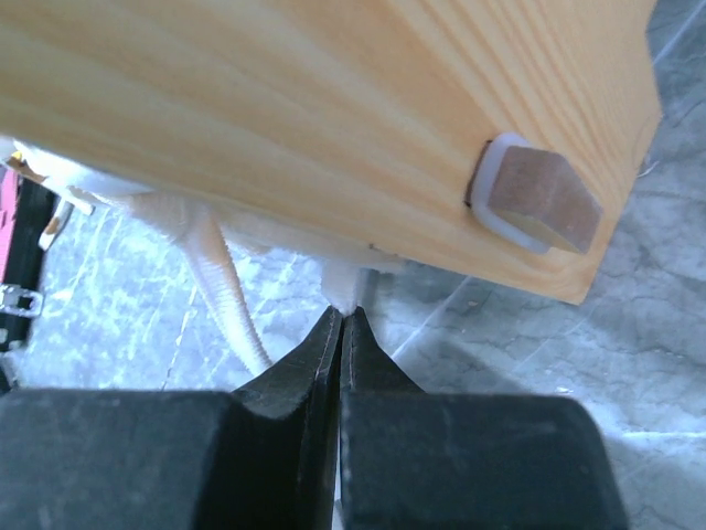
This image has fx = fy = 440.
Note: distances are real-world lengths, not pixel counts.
Operator: distance the spot at x=564, y=215 and the spot at x=231, y=187
No need to be exact. Don't use digits.
Robot: fifty millimetres
Operator: How far away from the viewer does the spot at x=164, y=267 sit? No need to be exact. Don't use digits.
Robot: two hundred ninety-six millimetres
Operator: How far is the spot at x=610, y=438 from where the picture was taken? No need to be exact. Don't use digits.
Robot: one hundred twenty-six millimetres
Operator: how far is it the spot at x=610, y=438 to the spot at x=348, y=348
No need to be exact. Don't use digits.
Robot: eighty-five millimetres
Operator: How far does the camera sit from the spot at x=348, y=348? No need to be exact. Don't use digits.
Robot: one hundred four millimetres
Operator: Compare the depth of the spot at x=427, y=372 and the spot at x=231, y=187; which is closer to the camera?
Robot: the spot at x=231, y=187
Operator: How far apart, point to point, are the spot at x=427, y=372 and the spot at x=56, y=298? No need to be exact. Don't use digits.
Robot: four hundred six millimetres
